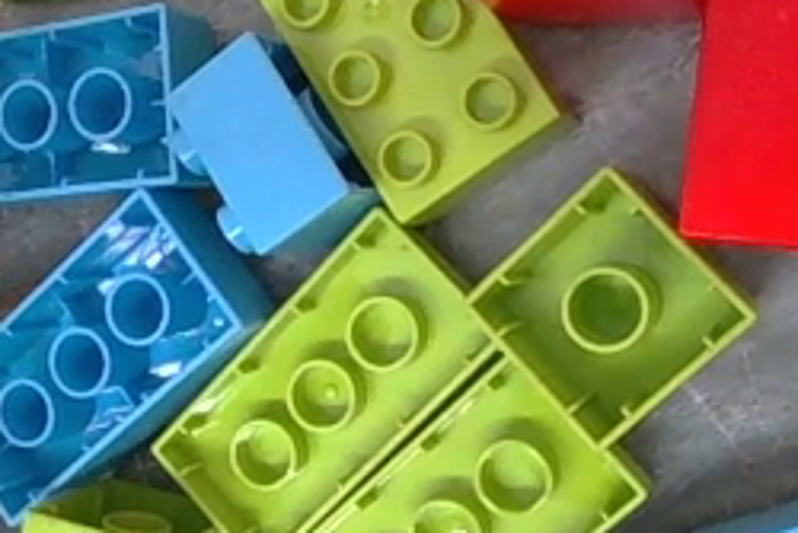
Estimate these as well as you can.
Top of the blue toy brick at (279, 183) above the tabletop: 3.3 cm
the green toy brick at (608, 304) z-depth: 19.7 cm
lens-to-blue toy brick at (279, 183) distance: 20.1 cm
